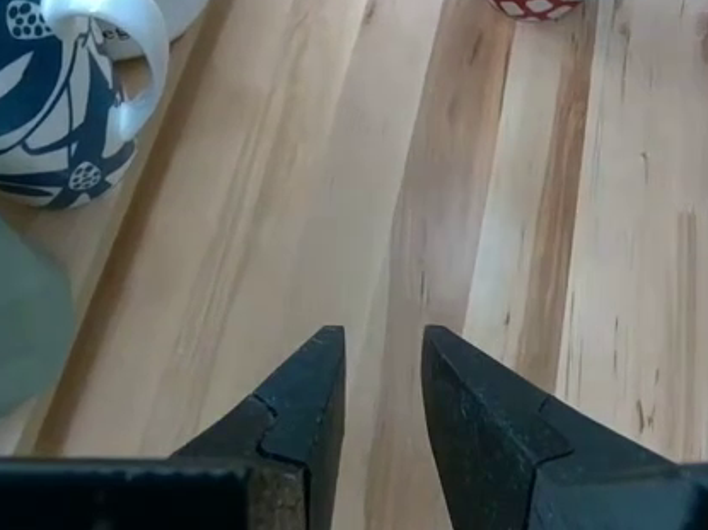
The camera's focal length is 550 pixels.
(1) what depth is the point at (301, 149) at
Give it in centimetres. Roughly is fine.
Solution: Somewhere near 29 centimeters.
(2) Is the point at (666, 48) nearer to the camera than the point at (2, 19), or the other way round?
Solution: The point at (2, 19) is nearer the lens.
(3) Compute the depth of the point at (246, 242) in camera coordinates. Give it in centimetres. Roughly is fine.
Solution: It's roughly 28 centimeters from the lens.
